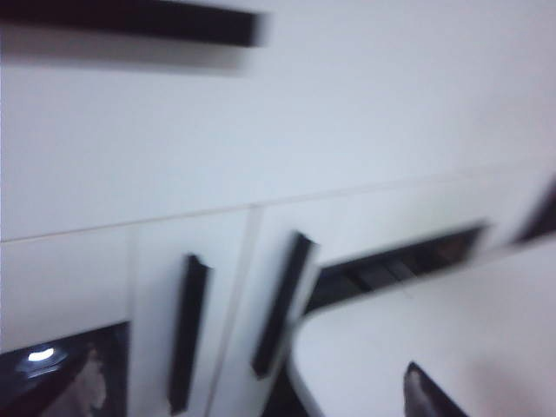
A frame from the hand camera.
distance camera to the table at x=417, y=340: 32.0 cm
depth to point x=509, y=121: 34.0 cm
measured depth of point x=398, y=387: 27.9 cm
lens-to-point x=148, y=114 distance: 16.8 cm
point x=175, y=262 distance to camera: 22.5 cm
line length the table at x=417, y=340 to point x=398, y=387: 5.3 cm
nearer to lens (point x=232, y=393 / point x=498, y=237): Point x=232, y=393
